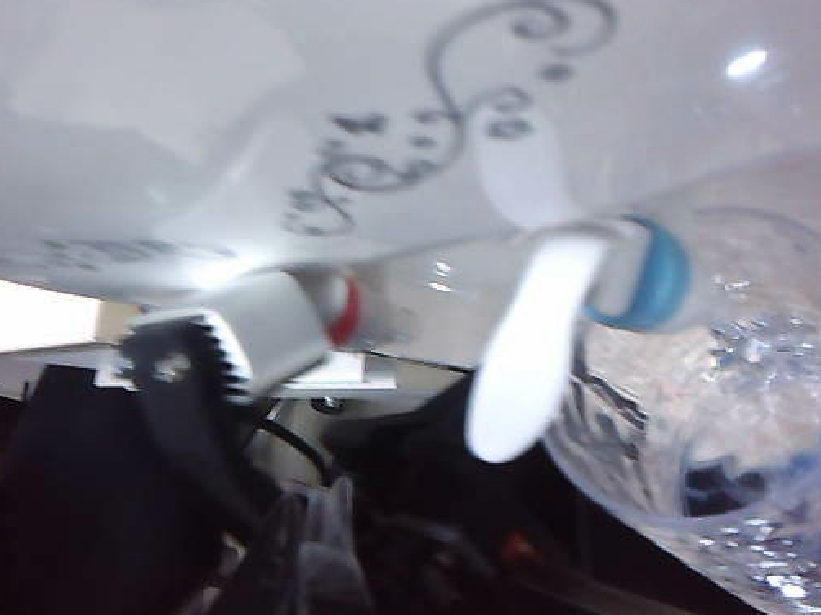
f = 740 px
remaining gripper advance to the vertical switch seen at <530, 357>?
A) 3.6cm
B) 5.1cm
B
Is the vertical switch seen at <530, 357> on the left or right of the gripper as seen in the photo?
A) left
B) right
B
